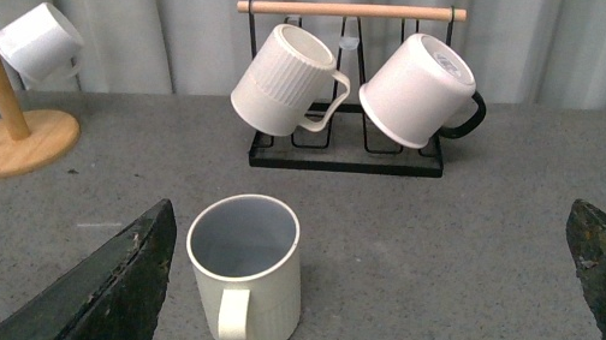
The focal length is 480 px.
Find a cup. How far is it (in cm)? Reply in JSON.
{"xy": [244, 237], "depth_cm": 39.7}
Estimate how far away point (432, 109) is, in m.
0.471
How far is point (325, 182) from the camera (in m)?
0.541
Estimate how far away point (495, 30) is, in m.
0.668
